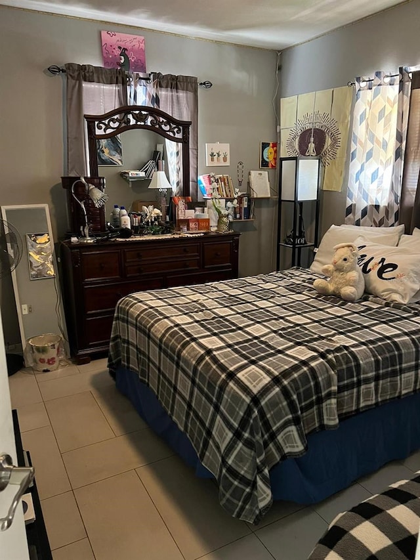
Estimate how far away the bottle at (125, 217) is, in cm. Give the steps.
Endpoints: (123, 206), (125, 228)
Real size ~ 18.2 cm
Size in the image = sqrt((125 - 123)**2 + (228 - 206)**2) = 22 px
Focal length ~ 430 px
Depth = focal length * real size / size in the image = 430 * 18.2 / 22 = 355.7 cm
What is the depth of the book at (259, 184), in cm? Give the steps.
Endpoints: (259, 170), (259, 198)
Real size ~ 28.3 cm
Size in the image = 198 - 170 = 28 px
Depth = focal length * real size / size in the image = 430 * 28.3 / 28 = 434.6 cm
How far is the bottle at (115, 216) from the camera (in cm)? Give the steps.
Endpoints: (115, 204), (115, 227)
Real size ~ 19.7 cm
Size in the image = 227 - 204 = 23 px
Depth = focal length * real size / size in the image = 430 * 19.7 / 23 = 368.3 cm
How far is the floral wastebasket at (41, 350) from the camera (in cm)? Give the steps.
Endpoints: (43, 334), (43, 372)
Real size ~ 28.4 cm
Size in the image = 372 - 334 = 38 px
Depth = focal length * real size / size in the image = 430 * 28.4 / 38 = 321.4 cm
